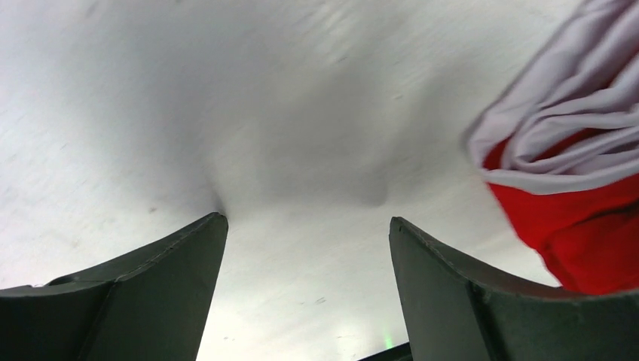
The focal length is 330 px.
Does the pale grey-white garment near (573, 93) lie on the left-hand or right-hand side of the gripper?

right

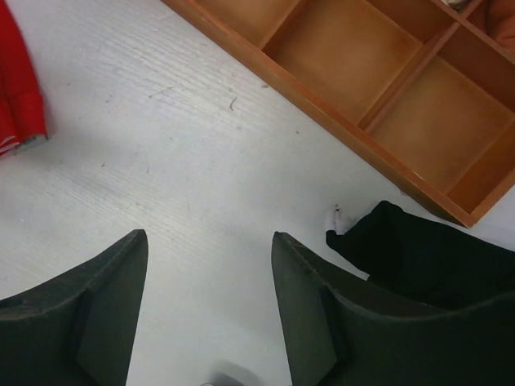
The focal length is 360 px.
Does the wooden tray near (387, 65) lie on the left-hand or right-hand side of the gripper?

right

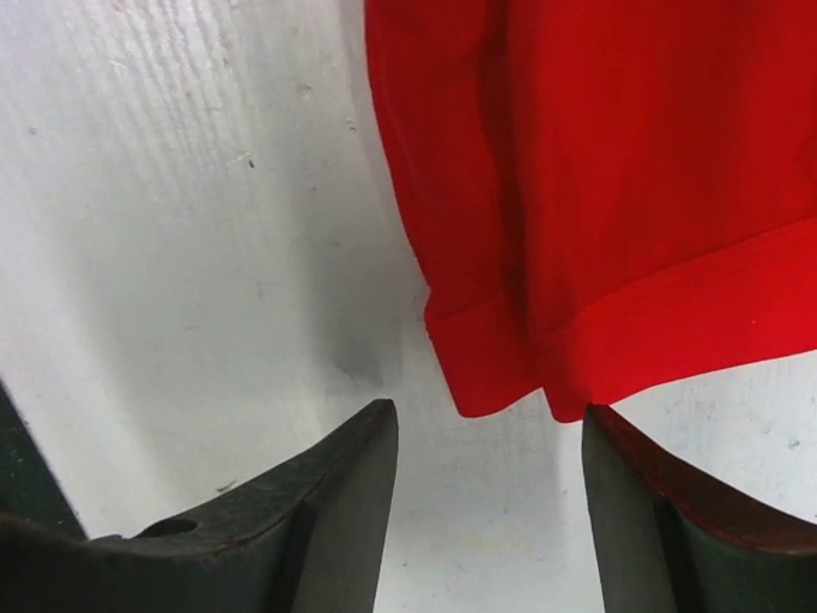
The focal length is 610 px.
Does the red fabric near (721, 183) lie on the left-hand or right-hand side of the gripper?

right

